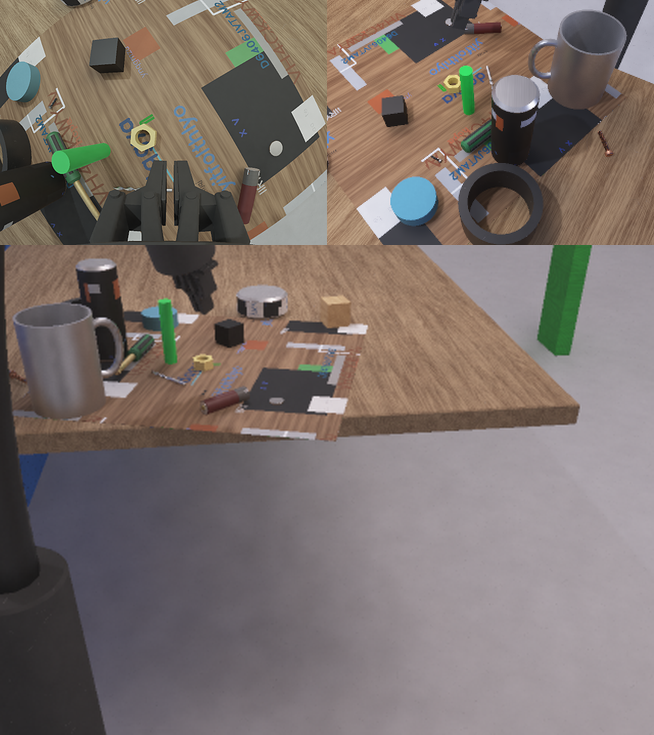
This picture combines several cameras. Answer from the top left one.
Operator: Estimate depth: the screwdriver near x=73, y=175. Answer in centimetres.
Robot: Roughly 19.9 centimetres.
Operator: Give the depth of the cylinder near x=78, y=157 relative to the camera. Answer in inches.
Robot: About 5.6 inches from the camera.
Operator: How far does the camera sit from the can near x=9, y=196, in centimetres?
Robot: Approximately 12.0 centimetres.
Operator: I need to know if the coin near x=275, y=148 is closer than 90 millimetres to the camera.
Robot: No.
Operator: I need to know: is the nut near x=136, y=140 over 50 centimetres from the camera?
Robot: No.
